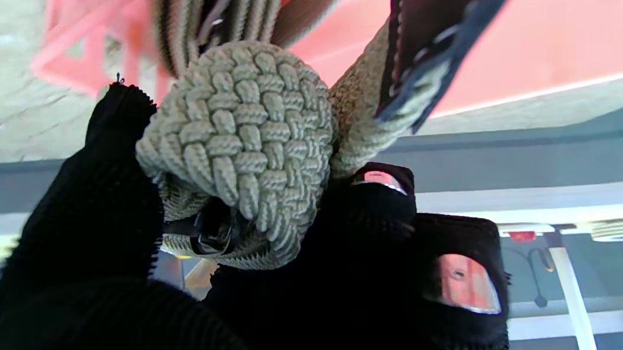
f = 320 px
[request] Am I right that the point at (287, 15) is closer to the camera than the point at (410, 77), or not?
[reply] no
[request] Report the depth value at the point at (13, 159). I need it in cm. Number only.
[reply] 45.7
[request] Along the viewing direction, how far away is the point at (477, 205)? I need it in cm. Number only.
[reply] 47.9
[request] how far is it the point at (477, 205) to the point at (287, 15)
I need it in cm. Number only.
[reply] 41.3
